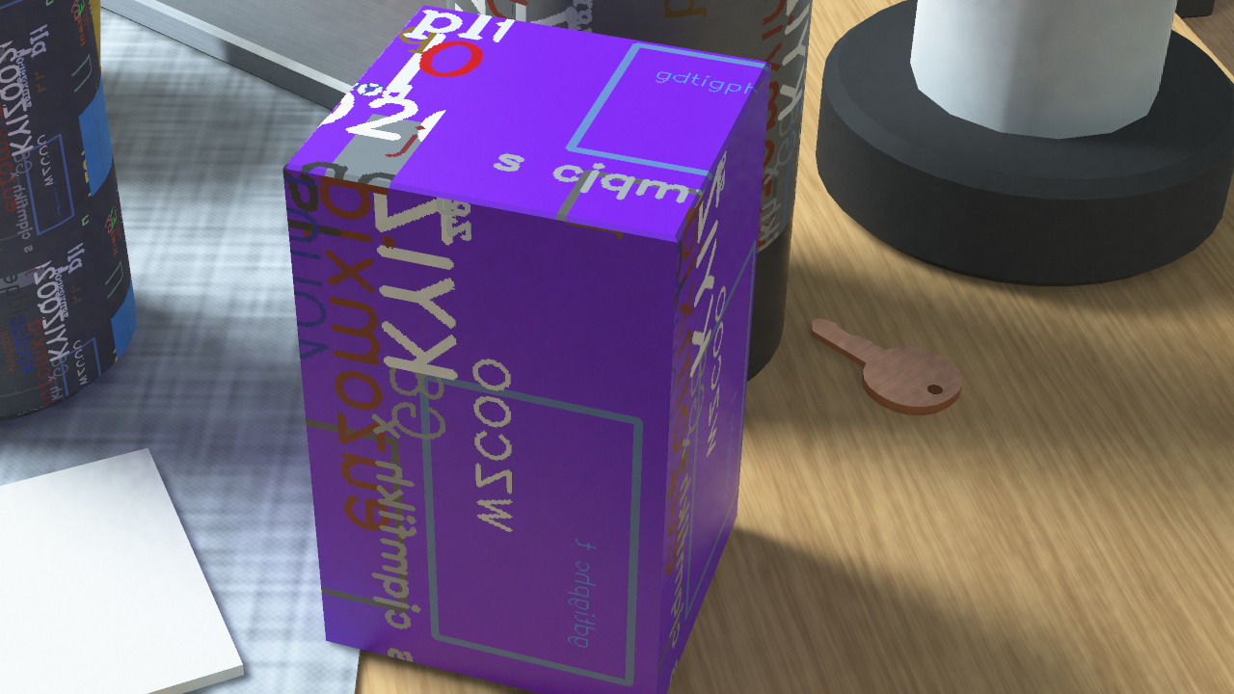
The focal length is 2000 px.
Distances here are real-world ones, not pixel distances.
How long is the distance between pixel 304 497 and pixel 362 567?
0.06 metres

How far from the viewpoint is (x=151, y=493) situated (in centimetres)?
46.8

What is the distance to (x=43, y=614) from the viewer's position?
436 millimetres

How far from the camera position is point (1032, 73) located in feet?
1.77

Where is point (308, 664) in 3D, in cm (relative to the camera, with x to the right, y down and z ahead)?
(-6.6, 6.8, 43.0)

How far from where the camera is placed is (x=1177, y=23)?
0.68 m

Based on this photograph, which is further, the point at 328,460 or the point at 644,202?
the point at 328,460

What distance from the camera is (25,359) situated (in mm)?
480

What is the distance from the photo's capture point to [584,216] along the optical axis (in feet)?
1.15

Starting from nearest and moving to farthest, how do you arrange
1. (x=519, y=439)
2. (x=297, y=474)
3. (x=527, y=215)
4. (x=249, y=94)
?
(x=527, y=215), (x=519, y=439), (x=297, y=474), (x=249, y=94)

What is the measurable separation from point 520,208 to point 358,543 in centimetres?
9.6

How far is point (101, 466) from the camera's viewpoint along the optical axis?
476 mm

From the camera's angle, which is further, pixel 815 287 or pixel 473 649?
pixel 815 287

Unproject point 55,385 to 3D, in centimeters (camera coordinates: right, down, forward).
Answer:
(-13.8, 0.9, 48.9)

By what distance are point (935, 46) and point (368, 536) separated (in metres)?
0.24

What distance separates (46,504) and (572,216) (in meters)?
0.18

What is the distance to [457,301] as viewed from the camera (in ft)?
1.21

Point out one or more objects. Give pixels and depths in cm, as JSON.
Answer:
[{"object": "box", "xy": [527, 346], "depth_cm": 36.9}]
